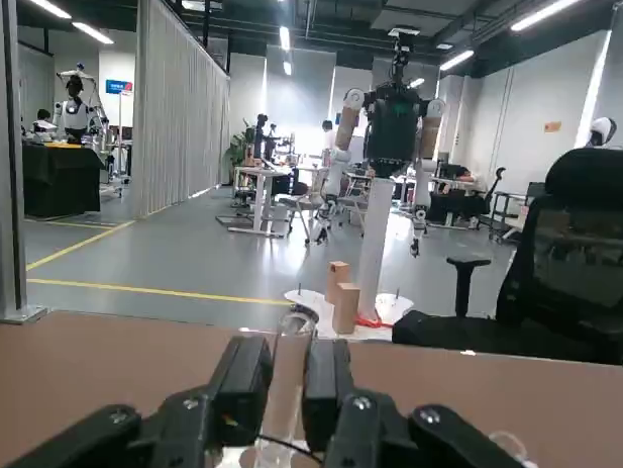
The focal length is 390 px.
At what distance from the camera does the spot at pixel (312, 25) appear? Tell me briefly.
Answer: In this image, the depth of the spot at pixel (312, 25) is roughly 672 centimeters.
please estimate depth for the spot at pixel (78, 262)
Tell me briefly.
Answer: The spot at pixel (78, 262) appears at a camera distance of 296 centimeters.
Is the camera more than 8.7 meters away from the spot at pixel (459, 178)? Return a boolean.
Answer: false
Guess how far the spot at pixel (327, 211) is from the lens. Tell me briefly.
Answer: The z-distance from the camera to the spot at pixel (327, 211) is 211 centimeters.
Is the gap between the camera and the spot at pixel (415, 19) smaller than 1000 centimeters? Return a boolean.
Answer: true
